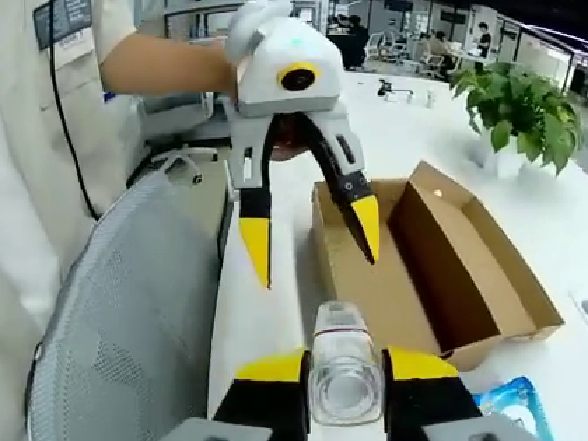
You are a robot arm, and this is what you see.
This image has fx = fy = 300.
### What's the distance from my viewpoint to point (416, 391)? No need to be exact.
0.07m.

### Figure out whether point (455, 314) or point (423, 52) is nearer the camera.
Point (455, 314).

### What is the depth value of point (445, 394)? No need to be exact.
0.06m.

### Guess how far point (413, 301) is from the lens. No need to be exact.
0.36m.

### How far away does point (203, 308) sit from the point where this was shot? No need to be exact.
0.40m.

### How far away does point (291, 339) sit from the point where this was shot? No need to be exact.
0.33m.

